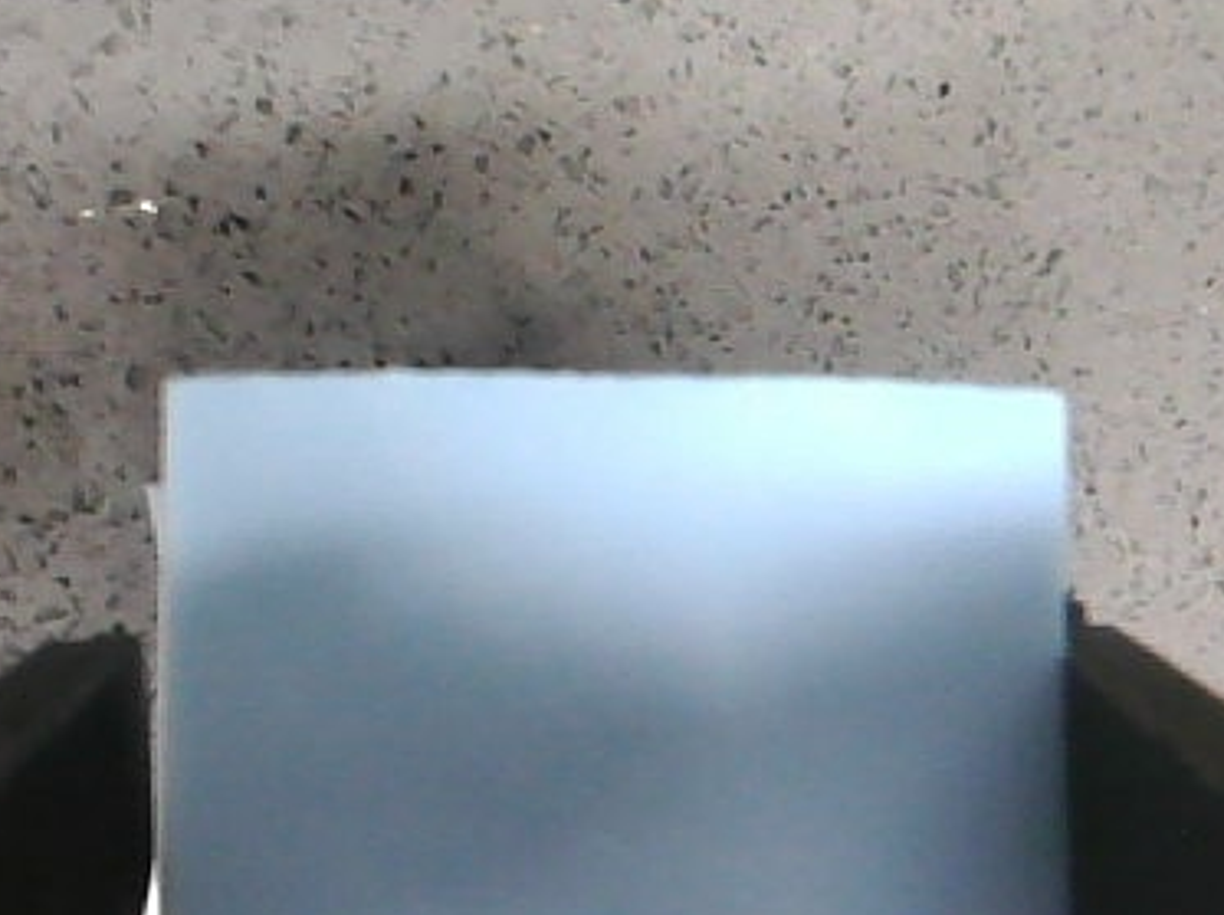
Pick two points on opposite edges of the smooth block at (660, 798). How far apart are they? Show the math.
True size: about 5.6 cm
Endpoints: (168, 798), (1061, 798)
Size in pixels = 1061 - 168 = 893 px
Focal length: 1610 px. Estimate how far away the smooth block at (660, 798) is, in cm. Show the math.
Depth = focal length * true size / size in pixels = 1610 * 5.6 / 893 = 10.1 cm
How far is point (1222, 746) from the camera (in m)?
0.09
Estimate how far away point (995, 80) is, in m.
0.25
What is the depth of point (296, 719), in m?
0.10
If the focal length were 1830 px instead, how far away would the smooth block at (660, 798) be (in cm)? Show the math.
Depth = focal length * true size / size in pixels = 1830 * 5.6 / 893 = 11.5 cm
